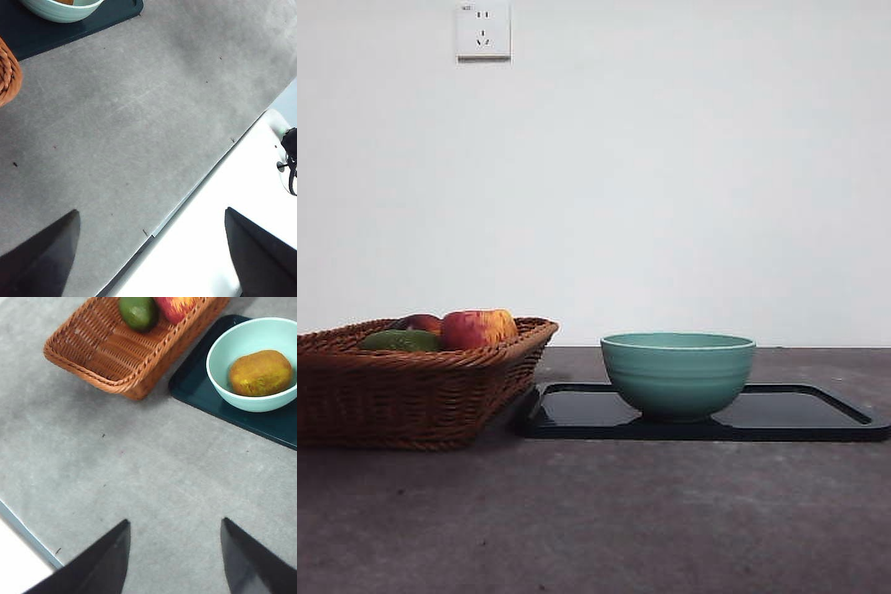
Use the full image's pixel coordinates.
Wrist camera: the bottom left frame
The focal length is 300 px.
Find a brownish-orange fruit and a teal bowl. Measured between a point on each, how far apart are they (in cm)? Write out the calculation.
Brownish-orange fruit: at (261, 372), depth ≈ 33.8 cm
Teal bowl: at (225, 375), depth ≈ 37.3 cm
Difference across the image ≈ 3.4 cm
Depth difference = 37.3 - 33.8 = 3.5 cm
Straight-line distance = √(difference across the image² + depth difference²) = √(3.4² + 3.5²) = 4.9 cm
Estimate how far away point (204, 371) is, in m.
0.422
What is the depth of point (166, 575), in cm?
31.0
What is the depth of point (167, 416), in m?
0.405
